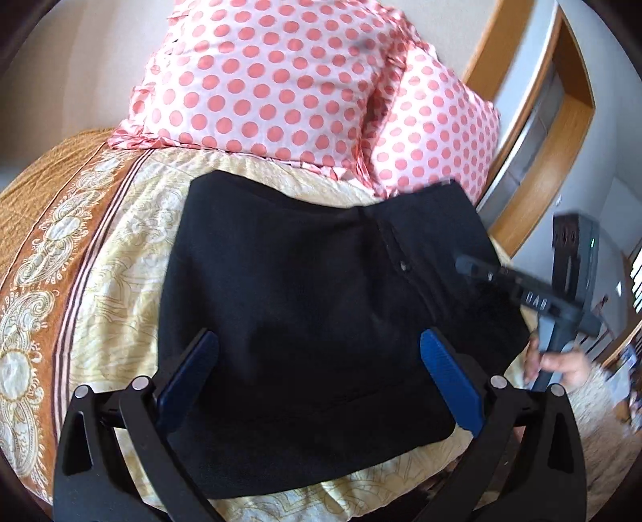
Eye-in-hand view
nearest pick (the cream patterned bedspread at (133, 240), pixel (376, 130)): the cream patterned bedspread at (133, 240)
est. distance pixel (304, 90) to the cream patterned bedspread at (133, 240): 14.2 in
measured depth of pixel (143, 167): 9.8 in
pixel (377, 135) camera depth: 19.8 in
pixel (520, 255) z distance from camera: 56.9 in
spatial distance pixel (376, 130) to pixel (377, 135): 0.6 in
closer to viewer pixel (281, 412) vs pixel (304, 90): pixel (281, 412)
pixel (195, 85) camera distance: 11.1 in
